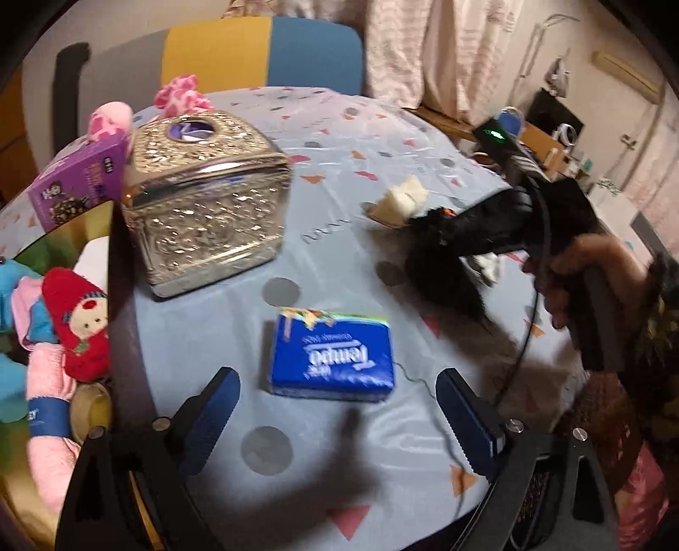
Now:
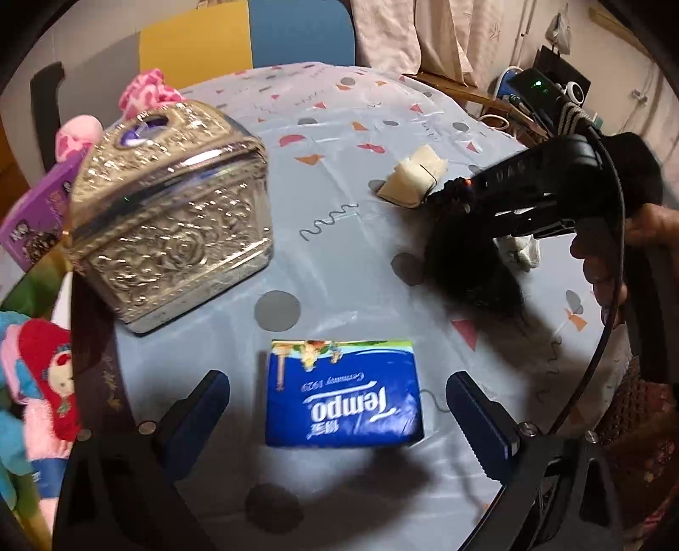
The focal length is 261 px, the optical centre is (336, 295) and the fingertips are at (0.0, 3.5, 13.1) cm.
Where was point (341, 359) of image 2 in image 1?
[334, 325]
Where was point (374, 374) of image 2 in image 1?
[359, 337]
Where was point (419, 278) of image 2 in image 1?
[397, 281]
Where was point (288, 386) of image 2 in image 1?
[292, 338]
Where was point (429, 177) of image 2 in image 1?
[414, 204]
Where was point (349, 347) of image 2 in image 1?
[340, 317]
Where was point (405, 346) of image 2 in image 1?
[383, 321]
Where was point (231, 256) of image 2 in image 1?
[252, 244]
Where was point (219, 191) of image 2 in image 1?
[255, 190]
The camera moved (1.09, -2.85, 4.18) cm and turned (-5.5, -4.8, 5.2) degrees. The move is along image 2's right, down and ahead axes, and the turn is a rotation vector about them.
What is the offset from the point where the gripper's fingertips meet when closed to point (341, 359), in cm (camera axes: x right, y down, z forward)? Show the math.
In image 1: (334, 325)
Lens distortion: small
Without the rotation = (334, 325) rotated by (5.5, 4.8, -5.2) degrees = (357, 299)
Disparity in y = 299 - 359 = -60 px
Pixels from centre = 299 - 295 = 4 px
Depth = (focal length × move down - pixels from centre × move ahead) / disparity = (261 × (-2.85) - 4 × 4.18) / (-60) = (-743.85 - 16.72) / (-60) = -760.57 / (-60) = 12.7 cm
Right of the camera = (x - centre x) × depth / focal length = (341 - 336) × 12.7 / 261 = 0.2 cm
Down from the camera = (y - centre y) × depth / focal length = (359 - 295) × 12.7 / 261 = 3.1 cm
Offset = (right, down, depth) - fingertips = (0.2, 3.1, 12.7) - (0.0, 3.5, 13.1) = (0.2, -0.4, -0.4) cm
Between the fingers? yes
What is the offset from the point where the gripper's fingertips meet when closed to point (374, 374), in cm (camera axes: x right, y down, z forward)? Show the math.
In image 1: (359, 337)
Lens distortion: small
Without the rotation = (359, 337) rotated by (5.5, 4.8, -5.2) degrees = (383, 309)
Disparity in y = 309 - 374 = -65 px
Pixels from centre = 309 - 295 = 14 px
Depth = (focal length × move down - pixels from centre × move ahead) / disparity = (261 × (-2.85) - 14 × 4.18) / (-65) = (-743.85 - 58.52) / (-65) = -802.37 / (-65) = 12.3 cm
Right of the camera = (x - centre x) × depth / focal length = (374 - 336) × 12.3 / 261 = 1.8 cm
Down from the camera = (y - centre y) × depth / focal length = (374 - 295) × 12.3 / 261 = 3.7 cm
Offset = (right, down, depth) - fingertips = (1.8, 3.7, 12.3) - (0.0, 3.5, 13.1) = (1.8, 0.2, -0.8) cm
Between the fingers? yes
